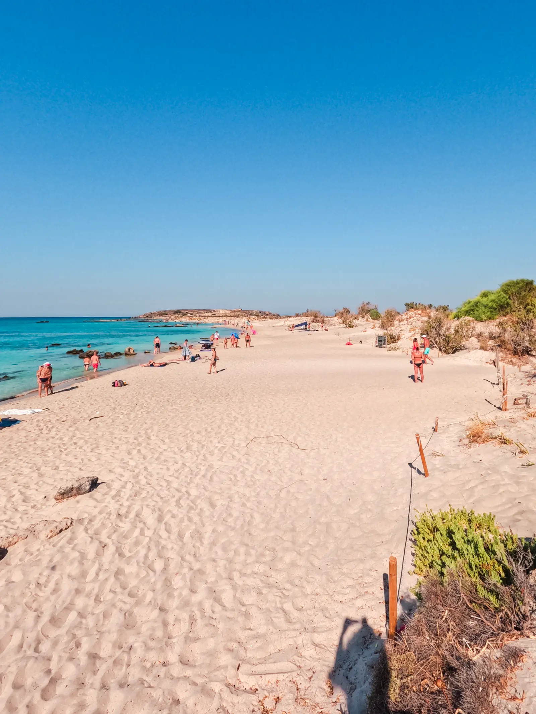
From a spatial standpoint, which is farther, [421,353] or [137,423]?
[421,353]

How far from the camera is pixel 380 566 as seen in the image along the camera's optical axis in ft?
13.9

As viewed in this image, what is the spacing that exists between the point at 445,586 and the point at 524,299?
23.9 m

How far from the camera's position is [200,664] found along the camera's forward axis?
3238 millimetres

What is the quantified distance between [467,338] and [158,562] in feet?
73.1

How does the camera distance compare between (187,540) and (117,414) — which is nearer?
(187,540)

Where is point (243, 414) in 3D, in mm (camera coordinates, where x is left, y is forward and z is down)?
(745, 10695, 1778)

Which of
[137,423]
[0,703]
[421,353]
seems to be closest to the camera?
[0,703]

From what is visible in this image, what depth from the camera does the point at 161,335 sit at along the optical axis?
55.4 metres

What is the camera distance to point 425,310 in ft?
116

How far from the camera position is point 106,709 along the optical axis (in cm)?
292

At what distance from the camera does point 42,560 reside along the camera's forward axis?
15.1ft

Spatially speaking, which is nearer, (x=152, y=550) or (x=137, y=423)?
(x=152, y=550)

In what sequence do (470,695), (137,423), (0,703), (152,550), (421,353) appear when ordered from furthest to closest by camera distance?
(421,353) > (137,423) > (152,550) > (0,703) > (470,695)

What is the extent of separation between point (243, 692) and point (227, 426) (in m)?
6.80

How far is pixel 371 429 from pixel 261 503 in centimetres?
416

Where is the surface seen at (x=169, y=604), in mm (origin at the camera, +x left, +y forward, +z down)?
(1112, 3928, 2786)

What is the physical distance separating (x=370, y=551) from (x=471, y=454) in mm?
3341

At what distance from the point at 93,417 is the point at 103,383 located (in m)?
6.47

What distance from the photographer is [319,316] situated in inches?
2509

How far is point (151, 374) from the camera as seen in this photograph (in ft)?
61.6

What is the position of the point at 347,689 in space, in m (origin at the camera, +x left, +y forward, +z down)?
(-0.66, 2.87, 2.74)

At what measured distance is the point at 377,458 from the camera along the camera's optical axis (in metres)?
7.20
